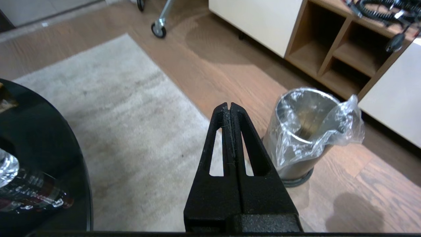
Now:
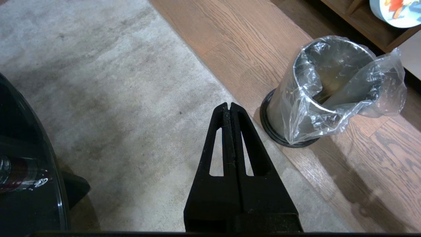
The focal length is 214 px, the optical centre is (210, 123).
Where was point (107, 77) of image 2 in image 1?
[119, 125]
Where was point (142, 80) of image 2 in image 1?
[149, 127]
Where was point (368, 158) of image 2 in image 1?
[357, 197]
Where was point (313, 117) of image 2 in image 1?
[294, 146]
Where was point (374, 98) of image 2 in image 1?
[342, 131]
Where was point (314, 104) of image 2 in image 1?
[295, 137]
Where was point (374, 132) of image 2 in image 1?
[359, 173]
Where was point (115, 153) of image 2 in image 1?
[119, 192]
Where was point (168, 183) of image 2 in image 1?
[168, 222]
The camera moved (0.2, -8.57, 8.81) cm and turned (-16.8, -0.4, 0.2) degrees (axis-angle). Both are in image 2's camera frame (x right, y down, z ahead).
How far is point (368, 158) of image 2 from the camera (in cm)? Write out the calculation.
Match in image 1: (357, 197)
Lens distortion: small
With the camera's turn undone = (357, 197) rotated by (16.8, 0.4, -0.2) degrees = (351, 131)
Disparity in y = 131 - 158 = -27 px
Pixels from centre = 131 - 123 = 8 px
Depth = (focal length * move down - pixels from centre * move ahead) / disparity = (214 * (-8.57) - 8 * 8.81) / (-27) = (-1833.98 - 70.48) / (-27) = -1904.46 / (-27) = 70.5 cm
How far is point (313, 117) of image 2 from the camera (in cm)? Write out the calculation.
Match in image 1: (294, 146)
Lens distortion: small
With the camera's turn undone = (294, 146) rotated by (16.8, 0.4, -0.2) degrees = (297, 82)
Disparity in y = 82 - 117 = -35 px
Pixels from centre = 82 - 123 = -41 px
Depth = (focal length * move down - pixels from centre * move ahead) / disparity = (214 * (-8.57) - (-41) * 8.81) / (-35) = (-1833.98 - (-361.21)) / (-35) = -1472.77 / (-35) = 42.1 cm
